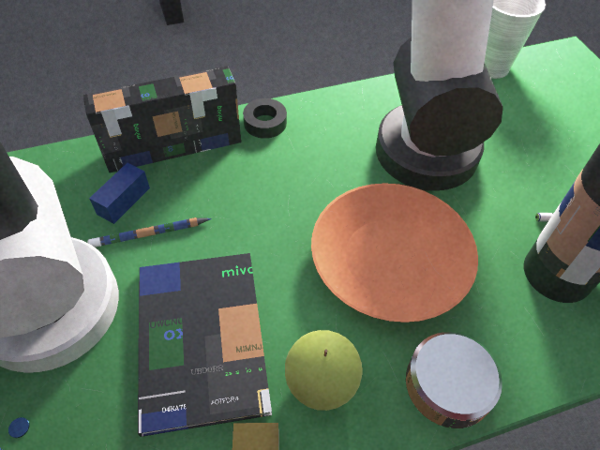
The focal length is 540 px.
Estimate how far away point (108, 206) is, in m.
0.616
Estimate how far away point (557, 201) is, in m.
0.675
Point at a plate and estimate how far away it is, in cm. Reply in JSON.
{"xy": [395, 252], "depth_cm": 61.9}
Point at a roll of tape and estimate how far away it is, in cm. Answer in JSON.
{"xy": [268, 126], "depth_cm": 71.6}
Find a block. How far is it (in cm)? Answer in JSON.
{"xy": [120, 193], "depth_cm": 62.8}
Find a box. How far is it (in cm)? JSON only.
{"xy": [165, 118], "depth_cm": 64.9}
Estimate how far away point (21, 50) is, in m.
2.304
